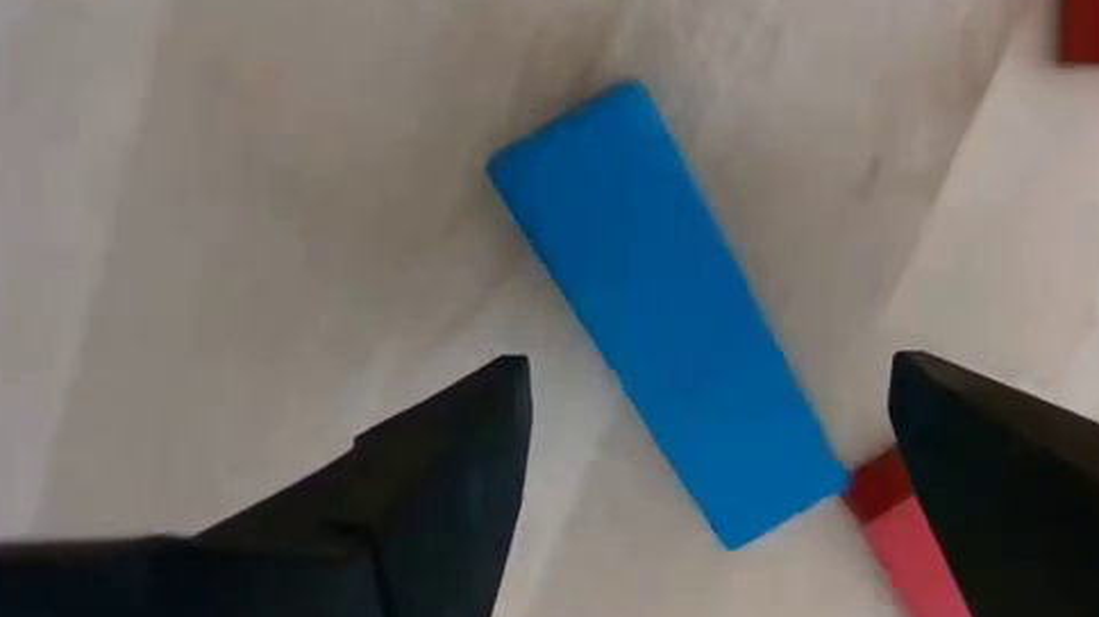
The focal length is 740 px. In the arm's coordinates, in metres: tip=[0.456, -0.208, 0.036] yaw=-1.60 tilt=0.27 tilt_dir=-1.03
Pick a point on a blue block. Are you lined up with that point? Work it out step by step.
Blue block: pixel (666, 311)
Spot straight below the gripper: (675, 334)
Gap right in the image ≈ -0.002 m
Gap up in the image ≈ 0.004 m
Image right, in the arm's axes = (cos(yaw), sin(yaw)) = (cos(-1.60), sin(-1.60)) = (-0.029, -1.000)
Image up, in the arm's axes = (-sin(yaw), cos(yaw)) = (1.000, -0.029)
Move = gap right × image right + gap up × image up = -0.002 × (-0.029, -1.000) + 0.004 × (1.000, -0.029) = (0.004, 0.002) m
Goal = tip + move = (0.456, -0.208) + (0.004, 0.002) = (0.460, -0.206) m
Length of the move = √(0.004² + 0.002²) = 0.004 m
Lined up (within 0.02 m)? 0.004 < 0.02, so yes
